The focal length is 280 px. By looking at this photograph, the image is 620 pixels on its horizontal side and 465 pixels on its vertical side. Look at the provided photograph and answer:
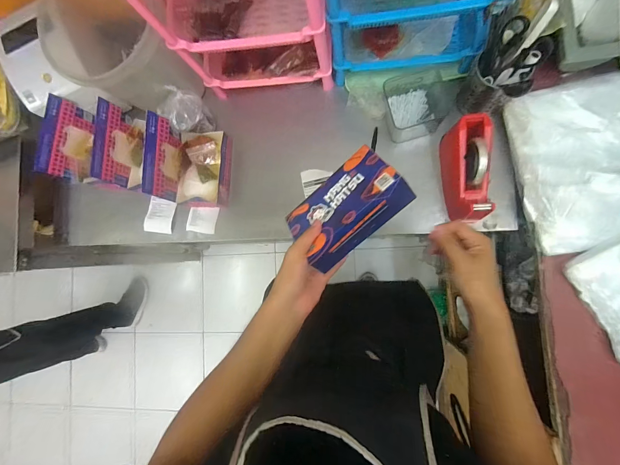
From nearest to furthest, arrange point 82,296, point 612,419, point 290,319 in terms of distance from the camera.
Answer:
point 290,319, point 612,419, point 82,296

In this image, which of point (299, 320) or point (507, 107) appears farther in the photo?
point (507, 107)

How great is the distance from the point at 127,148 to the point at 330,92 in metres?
0.50

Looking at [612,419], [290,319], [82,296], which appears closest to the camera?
[290,319]

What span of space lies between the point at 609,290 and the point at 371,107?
1.914ft

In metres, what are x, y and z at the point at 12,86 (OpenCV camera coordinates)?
(-0.638, -0.313, 0.610)

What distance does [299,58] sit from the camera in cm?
64.6

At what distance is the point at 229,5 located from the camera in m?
0.55

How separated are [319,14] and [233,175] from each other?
40.7 cm

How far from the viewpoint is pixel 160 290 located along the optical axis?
148.5 centimetres

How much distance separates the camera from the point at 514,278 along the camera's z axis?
806 millimetres

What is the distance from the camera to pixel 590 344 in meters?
0.55

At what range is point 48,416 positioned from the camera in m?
1.73

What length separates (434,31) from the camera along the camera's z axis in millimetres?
615

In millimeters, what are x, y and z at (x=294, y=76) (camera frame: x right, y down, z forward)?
(-33, -342, 625)

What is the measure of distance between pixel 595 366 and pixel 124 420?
1.90m

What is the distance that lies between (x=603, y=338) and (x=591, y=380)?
9.5 centimetres

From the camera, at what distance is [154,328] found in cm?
149.5

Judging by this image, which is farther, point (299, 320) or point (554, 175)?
point (554, 175)

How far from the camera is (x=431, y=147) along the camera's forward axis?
64.9 centimetres

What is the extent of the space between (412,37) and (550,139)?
14.04 inches

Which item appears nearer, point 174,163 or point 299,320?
point 299,320

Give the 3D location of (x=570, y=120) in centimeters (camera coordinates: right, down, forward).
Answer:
(51.0, -22.0, 55.7)
